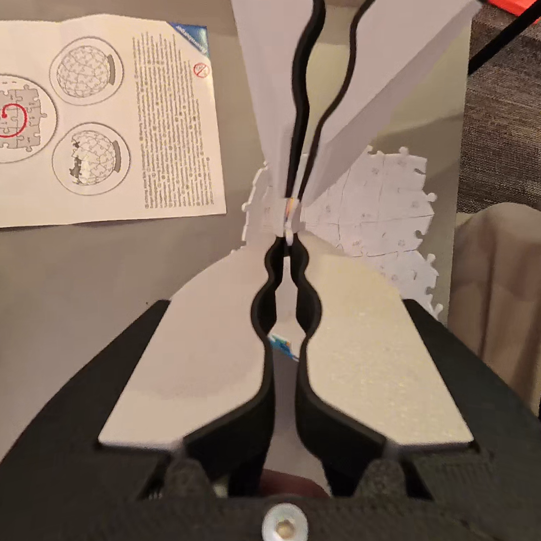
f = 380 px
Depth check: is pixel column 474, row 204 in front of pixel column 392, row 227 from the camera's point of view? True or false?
false

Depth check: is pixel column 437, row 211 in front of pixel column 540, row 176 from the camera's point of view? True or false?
true

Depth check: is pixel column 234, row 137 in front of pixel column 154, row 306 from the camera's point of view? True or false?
false

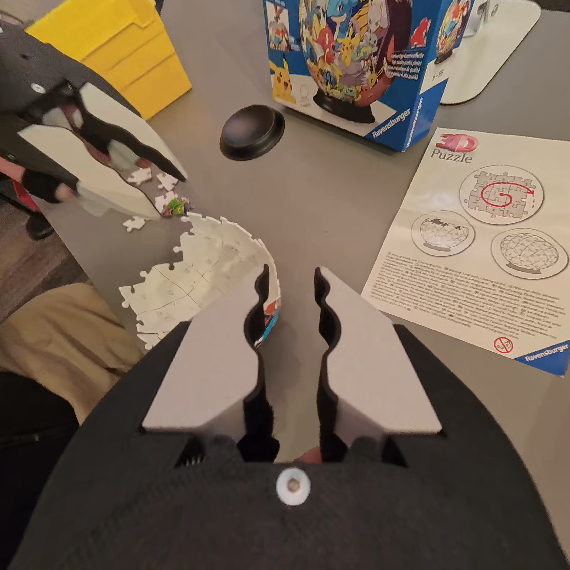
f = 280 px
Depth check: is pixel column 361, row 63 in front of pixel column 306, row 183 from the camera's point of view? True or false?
true

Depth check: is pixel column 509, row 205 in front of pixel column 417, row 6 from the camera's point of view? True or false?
false

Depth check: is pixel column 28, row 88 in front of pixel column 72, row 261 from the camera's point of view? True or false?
true

